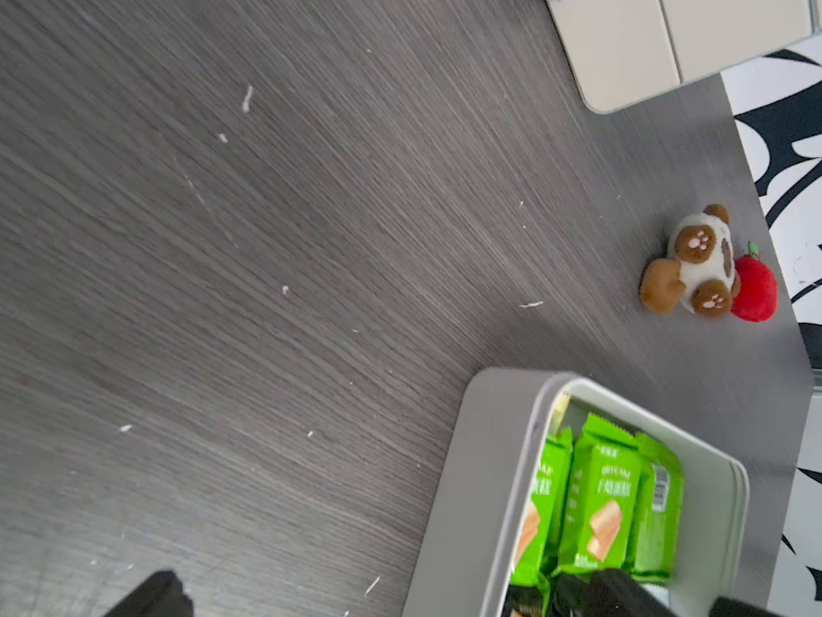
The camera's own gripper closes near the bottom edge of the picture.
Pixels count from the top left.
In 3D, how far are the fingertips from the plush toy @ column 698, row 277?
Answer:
37.3 cm from the fingertips.
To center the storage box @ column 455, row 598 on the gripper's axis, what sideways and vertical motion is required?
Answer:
It's 3.7 cm right and 9.0 cm down in the gripper's frame.
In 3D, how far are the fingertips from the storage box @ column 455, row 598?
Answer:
11.6 cm from the fingertips.
